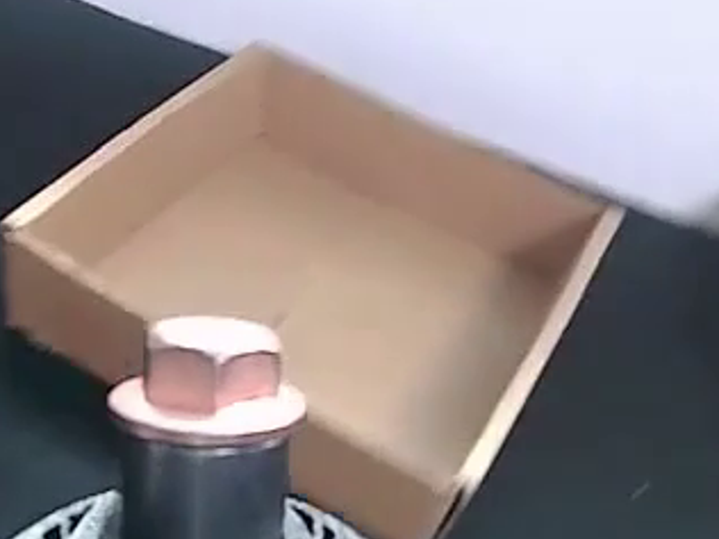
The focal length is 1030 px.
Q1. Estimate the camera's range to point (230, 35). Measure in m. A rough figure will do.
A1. 0.47

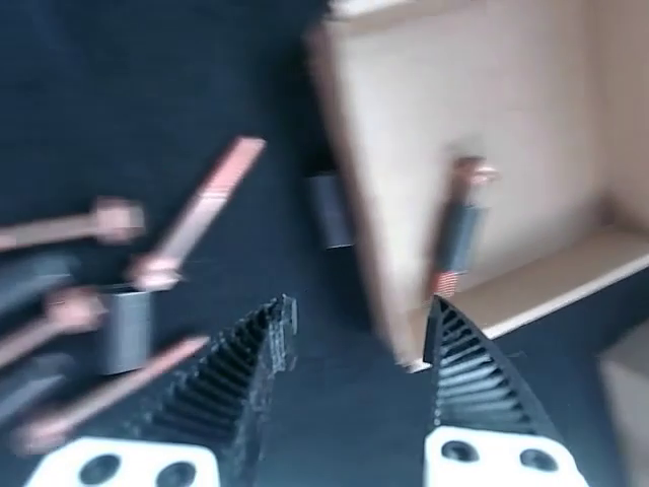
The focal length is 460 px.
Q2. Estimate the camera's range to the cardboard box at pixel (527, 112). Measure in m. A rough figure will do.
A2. 0.24

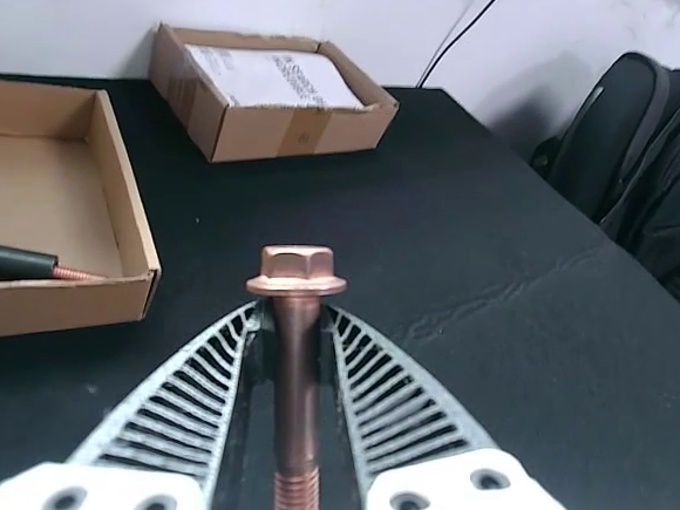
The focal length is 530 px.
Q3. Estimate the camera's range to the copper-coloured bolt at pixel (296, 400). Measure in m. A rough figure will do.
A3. 0.13

